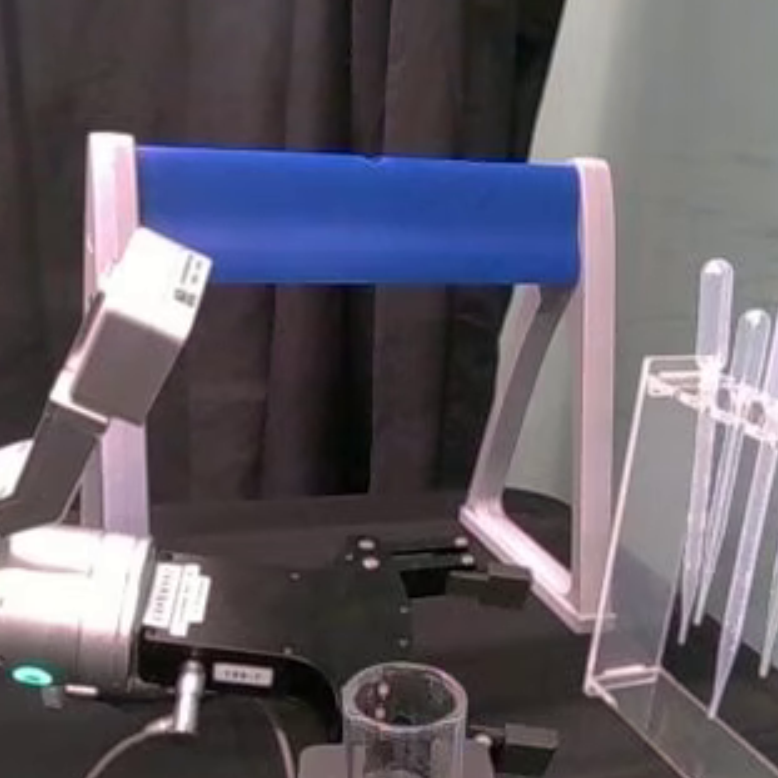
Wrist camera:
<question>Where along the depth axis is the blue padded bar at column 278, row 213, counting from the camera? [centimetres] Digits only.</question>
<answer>51.6</answer>
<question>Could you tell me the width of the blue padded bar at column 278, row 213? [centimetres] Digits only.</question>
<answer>6.8</answer>
